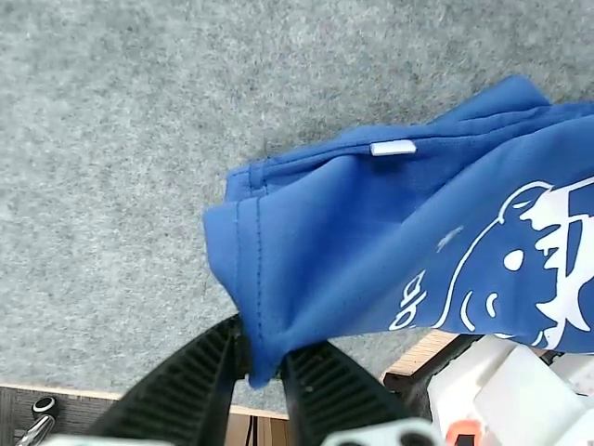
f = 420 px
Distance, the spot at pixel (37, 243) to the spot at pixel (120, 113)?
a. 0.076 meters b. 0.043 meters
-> a.
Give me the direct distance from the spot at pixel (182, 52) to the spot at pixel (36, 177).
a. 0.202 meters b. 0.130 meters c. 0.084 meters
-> c.
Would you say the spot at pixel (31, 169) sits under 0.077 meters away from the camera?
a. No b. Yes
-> a.
